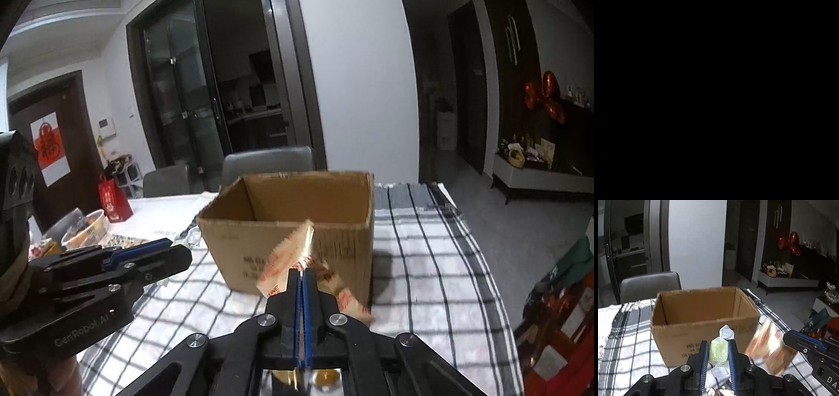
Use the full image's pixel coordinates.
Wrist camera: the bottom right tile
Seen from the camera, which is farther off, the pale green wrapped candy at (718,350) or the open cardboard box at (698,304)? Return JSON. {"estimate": "open cardboard box"}
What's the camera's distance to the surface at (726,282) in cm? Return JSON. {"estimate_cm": 278.5}
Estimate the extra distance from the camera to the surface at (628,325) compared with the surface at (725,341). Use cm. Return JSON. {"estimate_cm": 29.0}
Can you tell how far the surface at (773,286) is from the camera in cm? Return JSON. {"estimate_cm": 229.8}
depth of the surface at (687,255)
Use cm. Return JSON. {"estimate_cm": 127.5}
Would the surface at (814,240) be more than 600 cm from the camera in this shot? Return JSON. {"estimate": false}
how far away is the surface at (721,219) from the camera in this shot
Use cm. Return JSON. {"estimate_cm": 118.2}
